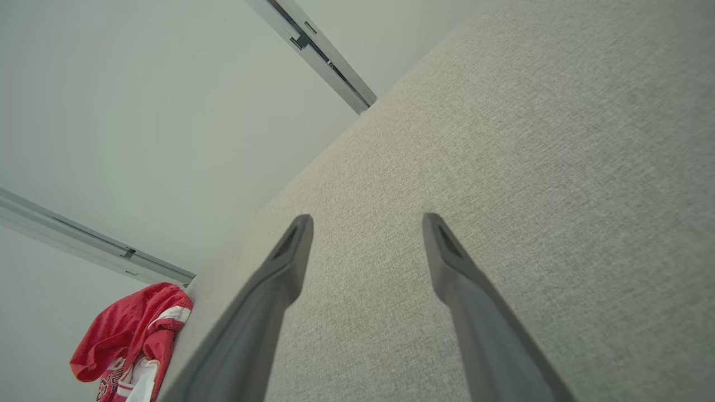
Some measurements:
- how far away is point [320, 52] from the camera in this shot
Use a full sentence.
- Along the camera's viewing axis, point [320, 52] is 72.4 centimeters out.
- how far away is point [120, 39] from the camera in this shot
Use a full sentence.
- Along the camera's viewing axis, point [120, 39] is 65.1 centimeters out.
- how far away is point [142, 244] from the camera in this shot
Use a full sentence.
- Along the camera's viewing axis, point [142, 244] is 105.0 centimeters out.
